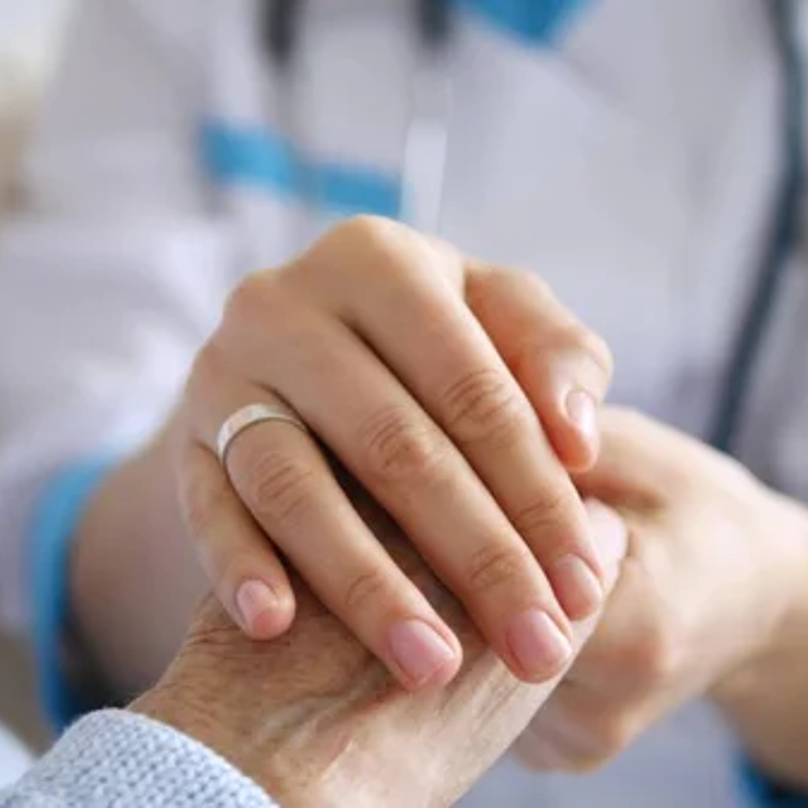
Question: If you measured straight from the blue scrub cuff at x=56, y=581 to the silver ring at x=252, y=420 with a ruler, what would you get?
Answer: 169 mm

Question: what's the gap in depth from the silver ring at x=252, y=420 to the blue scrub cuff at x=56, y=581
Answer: 149 mm

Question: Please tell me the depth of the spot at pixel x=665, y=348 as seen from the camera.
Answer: 717 mm

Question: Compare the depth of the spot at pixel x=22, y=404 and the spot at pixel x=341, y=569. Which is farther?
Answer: The spot at pixel x=22, y=404

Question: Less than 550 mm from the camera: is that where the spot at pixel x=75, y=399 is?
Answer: No

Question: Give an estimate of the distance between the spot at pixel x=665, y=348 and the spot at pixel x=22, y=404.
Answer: 198 mm

